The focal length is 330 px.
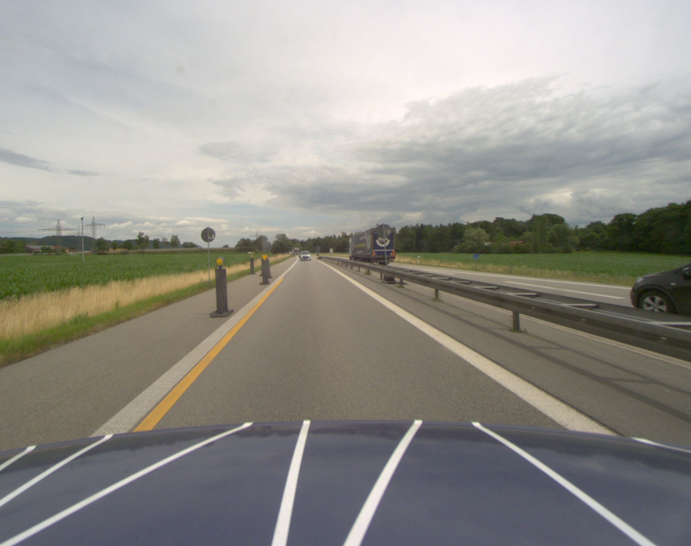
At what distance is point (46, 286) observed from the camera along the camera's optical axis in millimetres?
21307

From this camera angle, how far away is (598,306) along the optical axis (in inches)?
431

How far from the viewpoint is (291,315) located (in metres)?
8.71

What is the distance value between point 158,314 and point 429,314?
7.55 m

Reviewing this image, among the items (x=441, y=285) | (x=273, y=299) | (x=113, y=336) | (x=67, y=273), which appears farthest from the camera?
(x=67, y=273)

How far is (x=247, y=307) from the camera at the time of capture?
9917 millimetres

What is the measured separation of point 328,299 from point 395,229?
23340 mm

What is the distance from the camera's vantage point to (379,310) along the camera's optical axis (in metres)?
9.31

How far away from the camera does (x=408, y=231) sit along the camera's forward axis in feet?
110

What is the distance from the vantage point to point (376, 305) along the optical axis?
1006cm

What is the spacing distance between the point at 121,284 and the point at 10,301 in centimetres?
715

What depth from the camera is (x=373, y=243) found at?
3472cm

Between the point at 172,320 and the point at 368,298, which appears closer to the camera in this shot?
the point at 172,320

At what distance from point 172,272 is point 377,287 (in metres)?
33.1

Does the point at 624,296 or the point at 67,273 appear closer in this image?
the point at 624,296

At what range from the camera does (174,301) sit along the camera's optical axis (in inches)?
431

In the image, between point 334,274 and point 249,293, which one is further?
point 334,274

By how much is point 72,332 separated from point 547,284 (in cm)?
1822

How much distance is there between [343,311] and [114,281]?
2715 cm

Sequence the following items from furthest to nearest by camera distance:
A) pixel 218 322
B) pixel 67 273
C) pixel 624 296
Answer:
pixel 67 273
pixel 624 296
pixel 218 322

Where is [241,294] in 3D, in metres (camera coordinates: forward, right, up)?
(13.38, -4.39, -0.89)

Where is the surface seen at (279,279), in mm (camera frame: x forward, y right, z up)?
(19758, -4079, -402)

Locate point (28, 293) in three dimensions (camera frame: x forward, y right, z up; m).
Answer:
(18.48, -19.80, -1.35)
